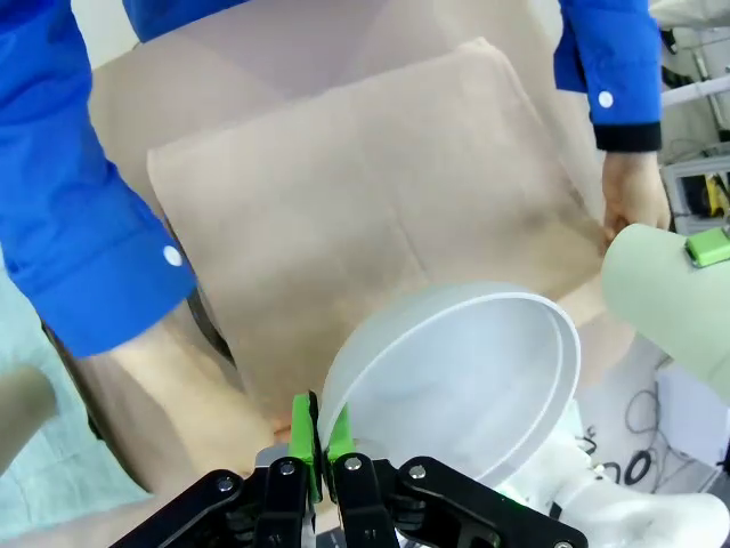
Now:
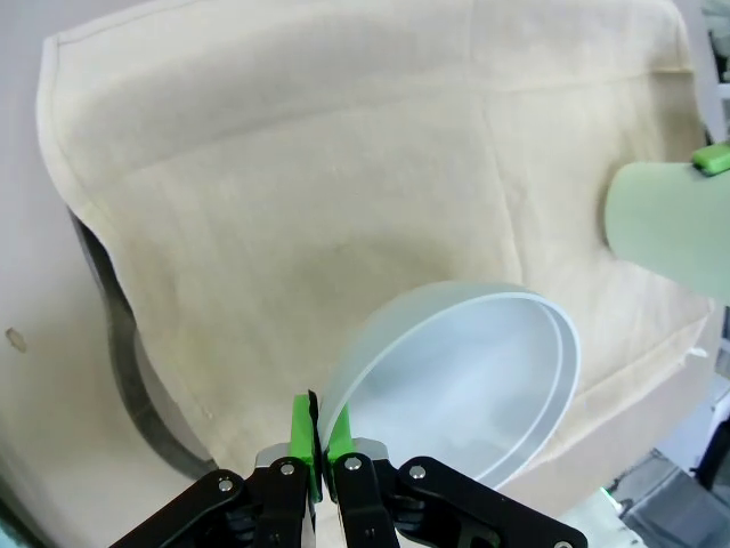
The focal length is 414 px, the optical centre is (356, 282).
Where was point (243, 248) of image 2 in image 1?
[248, 231]
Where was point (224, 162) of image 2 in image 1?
[236, 191]
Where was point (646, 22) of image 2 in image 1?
[474, 69]
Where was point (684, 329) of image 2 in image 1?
[566, 270]
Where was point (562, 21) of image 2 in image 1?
[407, 89]
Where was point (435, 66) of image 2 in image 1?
[333, 133]
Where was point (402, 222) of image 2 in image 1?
[325, 212]
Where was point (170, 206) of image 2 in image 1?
[212, 213]
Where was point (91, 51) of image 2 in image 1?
[166, 142]
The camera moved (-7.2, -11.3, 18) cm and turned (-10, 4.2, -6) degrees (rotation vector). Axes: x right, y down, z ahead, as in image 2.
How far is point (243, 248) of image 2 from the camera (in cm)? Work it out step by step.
In image 1: (248, 231)
Lens distortion: small
With the camera's turn undone = (248, 231) rotated by (10, -4.2, 6) degrees = (220, 140)
Shift in y = 140 - 248 = -108 px
Pixels from centre = 140 - 282 = -142 px
Depth = (focal length × move down - pixels from centre × move ahead) / shift = (414 × (-11.3) - (-142) × 18) / (-108) = (-4678.2 - (-2556)) / (-108) = -2122.2 / (-108) = 19.6 cm
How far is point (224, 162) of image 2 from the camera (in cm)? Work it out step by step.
In image 1: (236, 191)
Lens distortion: too large to triangulate
Depth ≈ 17.8 cm
